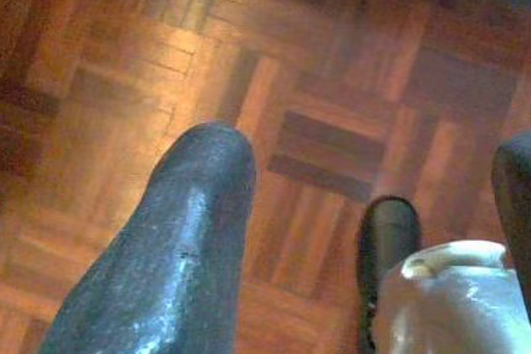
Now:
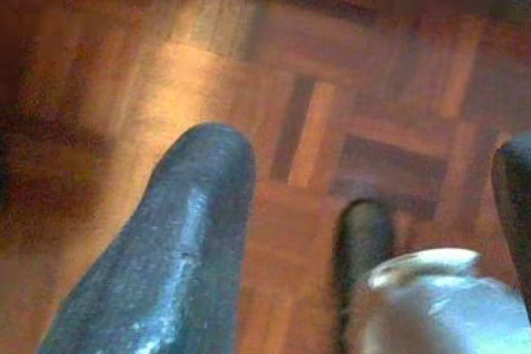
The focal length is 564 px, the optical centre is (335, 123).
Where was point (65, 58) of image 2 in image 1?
[16, 18]
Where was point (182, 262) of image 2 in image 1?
on the gripper
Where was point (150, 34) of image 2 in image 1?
[101, 0]
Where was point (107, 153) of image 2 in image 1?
[55, 114]
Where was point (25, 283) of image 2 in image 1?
out of view
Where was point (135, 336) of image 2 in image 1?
on the gripper
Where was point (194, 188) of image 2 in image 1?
on the gripper
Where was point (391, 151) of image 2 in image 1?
[331, 130]
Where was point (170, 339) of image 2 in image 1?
on the gripper
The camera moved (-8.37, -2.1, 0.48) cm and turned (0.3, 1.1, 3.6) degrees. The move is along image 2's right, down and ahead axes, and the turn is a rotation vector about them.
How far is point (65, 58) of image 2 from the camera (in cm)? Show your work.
In image 1: (16, 18)
Lens distortion: small
Corrected for the turn = (16, 18) rotated by (-0.3, -1.1, -3.6) degrees = (-4, 41)
Shift in x = -4 - 65 = -69 px
Pixels from centre = -4 - 335 = -339 px
Depth = (focal length * move right - pixels from centre * move ahead) / shift = (564 * (-8.37) - (-339) * 0.48) / (-69) = (-4720.68 - (-162.72)) / (-69) = -4557.96 / (-69) = 66.1 cm
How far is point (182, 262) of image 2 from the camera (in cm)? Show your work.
In image 1: it moves with the camera, so can't triangulate
Depth by eye ≈ 6.2 cm
